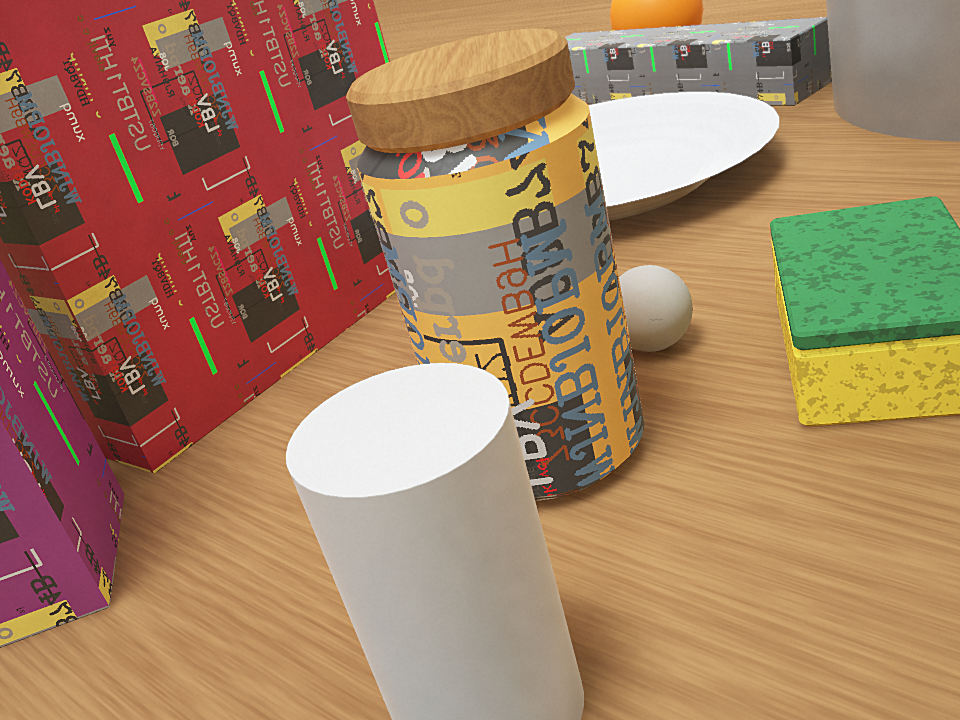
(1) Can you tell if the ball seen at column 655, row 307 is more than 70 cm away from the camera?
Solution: No
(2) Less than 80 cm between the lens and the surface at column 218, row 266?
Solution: Yes
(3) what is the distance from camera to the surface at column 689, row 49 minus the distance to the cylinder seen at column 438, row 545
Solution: The range offset of the surface at column 689, row 49 beyond the cylinder seen at column 438, row 545 is 41 cm.
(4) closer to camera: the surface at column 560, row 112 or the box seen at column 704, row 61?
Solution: Between the surface at column 560, row 112 and the box seen at column 704, row 61, the one more in the foreground is the surface at column 560, row 112.
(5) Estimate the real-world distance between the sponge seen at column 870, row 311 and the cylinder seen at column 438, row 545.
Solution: A string stretched from the sponge seen at column 870, row 311 to the cylinder seen at column 438, row 545 would measure 16 cm.
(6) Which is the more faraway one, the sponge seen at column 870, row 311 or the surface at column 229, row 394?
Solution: Of the sponge seen at column 870, row 311 and the surface at column 229, row 394, the one sitting further away is the surface at column 229, row 394.
